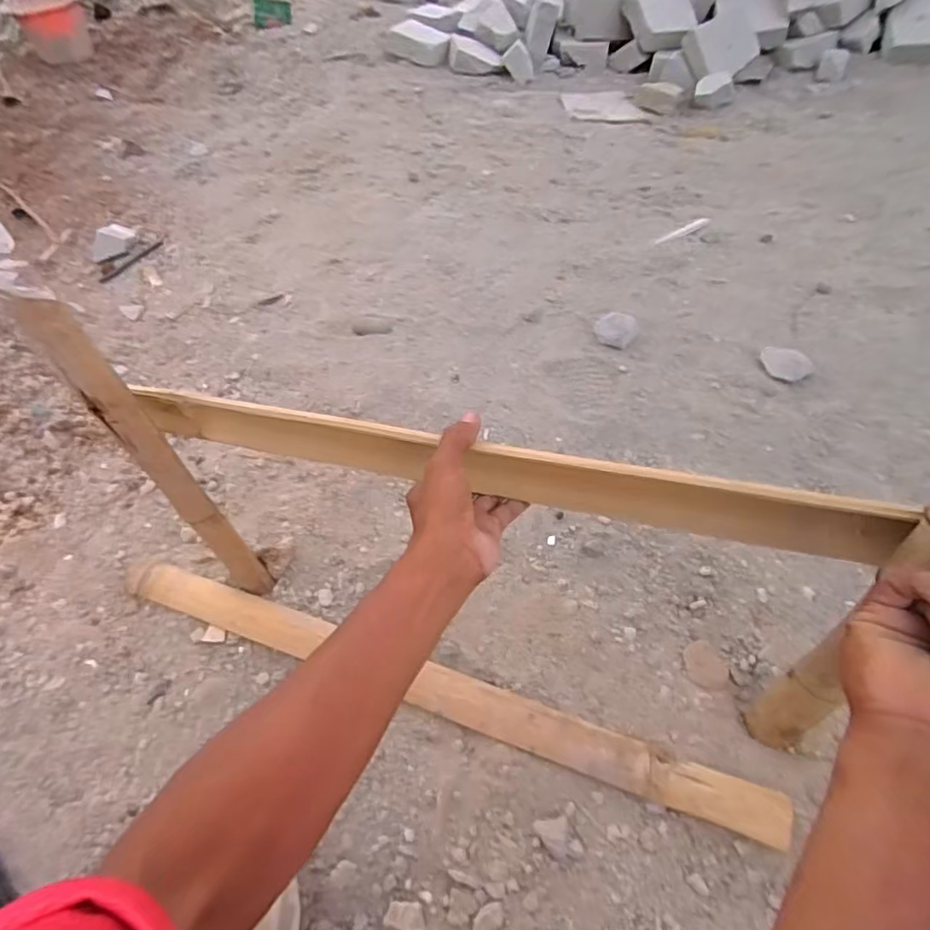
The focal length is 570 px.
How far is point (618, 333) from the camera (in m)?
0.962
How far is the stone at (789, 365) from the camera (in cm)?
91.2
